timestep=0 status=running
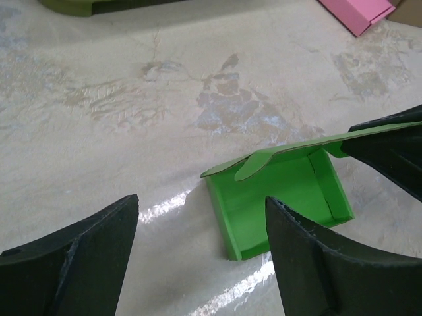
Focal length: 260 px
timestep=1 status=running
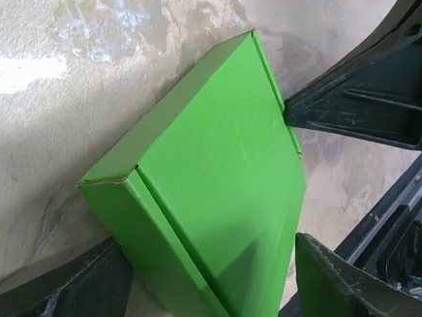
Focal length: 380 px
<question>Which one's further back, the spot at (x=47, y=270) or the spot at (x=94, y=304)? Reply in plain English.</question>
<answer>Of the spot at (x=47, y=270) and the spot at (x=94, y=304), the camera is farther from the spot at (x=47, y=270).</answer>
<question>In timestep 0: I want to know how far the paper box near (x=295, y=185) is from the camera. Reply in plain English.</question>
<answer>The range from the camera to the paper box near (x=295, y=185) is 270 millimetres.</answer>
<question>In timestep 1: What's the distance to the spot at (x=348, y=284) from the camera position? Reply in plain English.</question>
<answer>From the lens, the spot at (x=348, y=284) is about 89 millimetres away.</answer>
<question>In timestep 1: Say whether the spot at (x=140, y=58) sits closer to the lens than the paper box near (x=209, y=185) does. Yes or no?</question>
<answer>No.</answer>
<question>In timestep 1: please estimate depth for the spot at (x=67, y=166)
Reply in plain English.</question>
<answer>The z-distance from the camera to the spot at (x=67, y=166) is 148 millimetres.</answer>
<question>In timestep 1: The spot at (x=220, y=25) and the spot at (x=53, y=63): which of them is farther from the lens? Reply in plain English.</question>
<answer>Of the spot at (x=220, y=25) and the spot at (x=53, y=63), the one with the larger depth is the spot at (x=220, y=25).</answer>
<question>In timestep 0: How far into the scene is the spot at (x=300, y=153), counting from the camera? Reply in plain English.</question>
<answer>Looking through the camera, the spot at (x=300, y=153) is about 263 millimetres away.</answer>
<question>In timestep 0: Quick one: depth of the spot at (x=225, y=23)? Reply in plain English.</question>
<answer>The spot at (x=225, y=23) appears at a camera distance of 332 millimetres.</answer>
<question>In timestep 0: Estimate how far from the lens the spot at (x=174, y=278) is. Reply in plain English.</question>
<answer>The camera depth at the spot at (x=174, y=278) is 212 millimetres.</answer>
